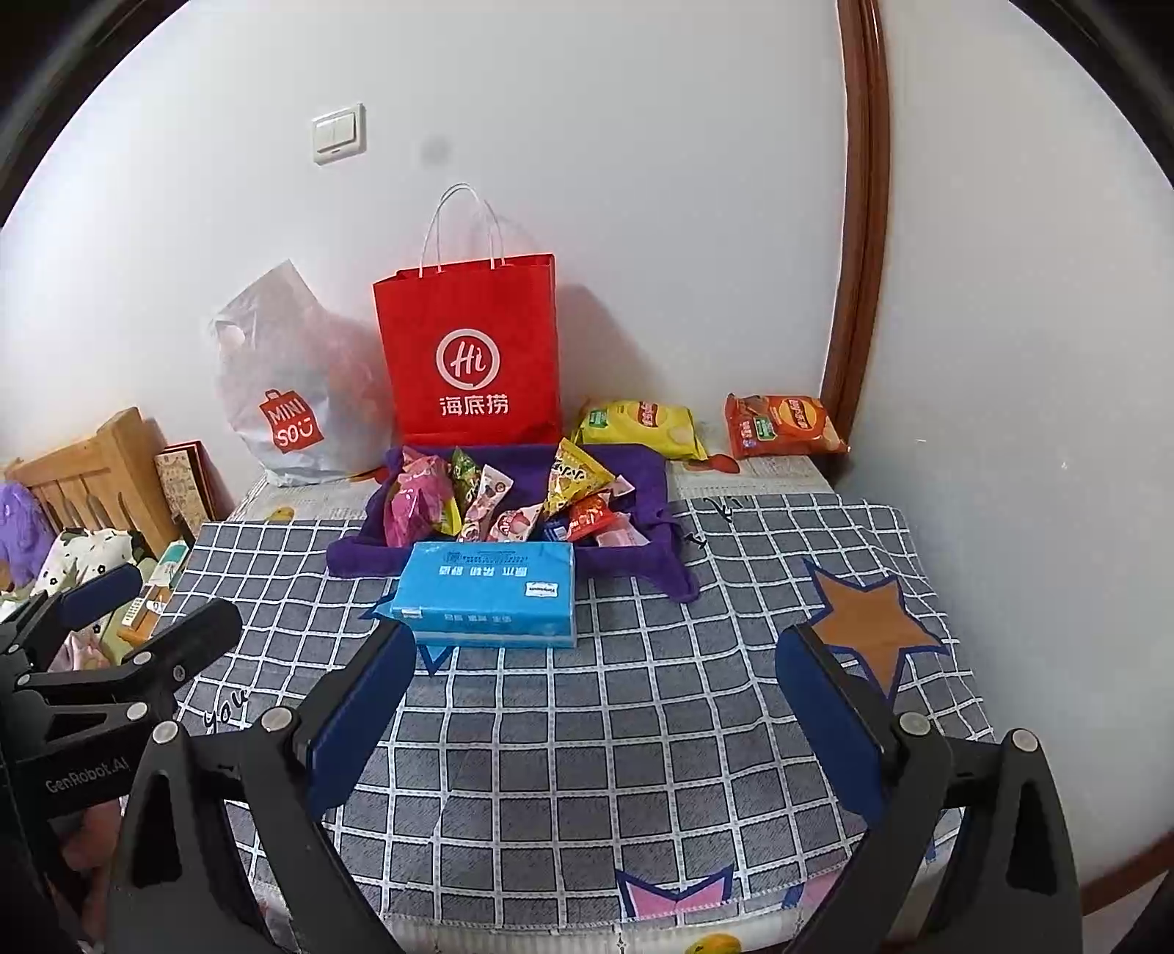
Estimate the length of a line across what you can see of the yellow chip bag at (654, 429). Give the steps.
True size ≈ 16.4 cm
Opposite edges: (582, 420), (696, 435)
Apparent size = sqrt((696 - 582)^2 + (435 - 420)^2) = 115 px
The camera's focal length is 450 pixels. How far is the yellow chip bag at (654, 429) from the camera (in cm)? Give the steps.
Depth = focal length * true size / apparent size = 450 * 16.4 / 115 = 64.2 cm
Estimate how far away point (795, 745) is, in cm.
28.9
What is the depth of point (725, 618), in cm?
39.9
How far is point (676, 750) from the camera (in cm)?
29.9
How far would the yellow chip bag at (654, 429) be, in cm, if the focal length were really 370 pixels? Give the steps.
Depth = focal length * true size / apparent size = 370 * 16.4 / 115 = 52.8 cm
